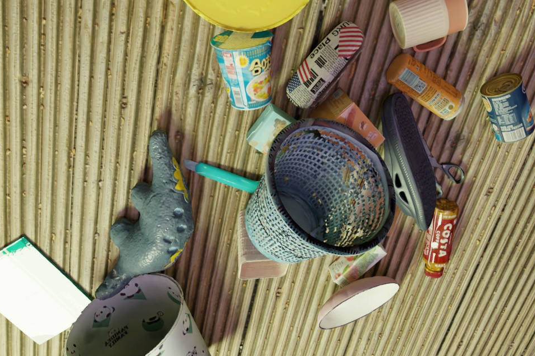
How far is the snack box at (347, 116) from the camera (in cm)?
90.9
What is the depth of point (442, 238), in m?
1.062
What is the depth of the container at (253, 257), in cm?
96.6
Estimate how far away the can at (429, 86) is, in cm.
92.1
